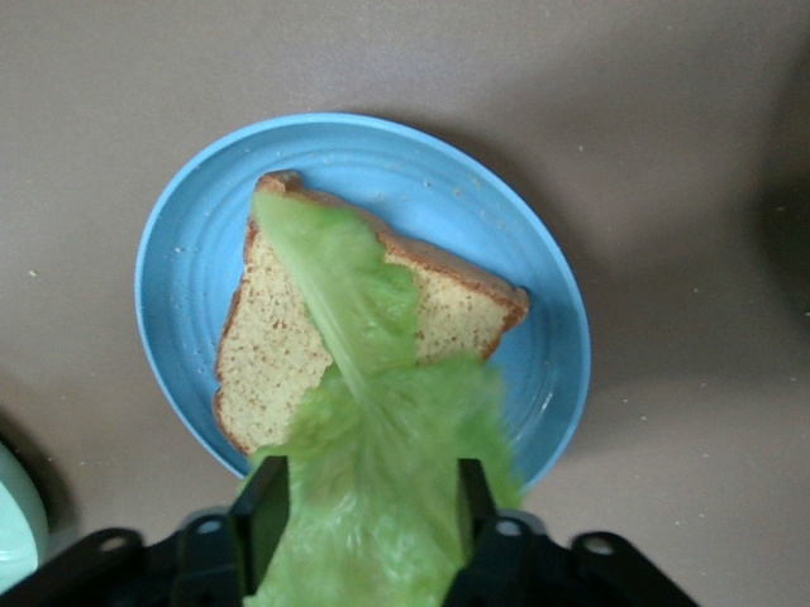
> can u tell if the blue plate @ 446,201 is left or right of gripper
It's right for the blue plate @ 446,201.
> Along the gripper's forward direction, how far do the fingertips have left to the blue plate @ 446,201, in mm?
The blue plate @ 446,201: 28 mm.
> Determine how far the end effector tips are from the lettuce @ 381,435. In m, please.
Close to 0.016 m.
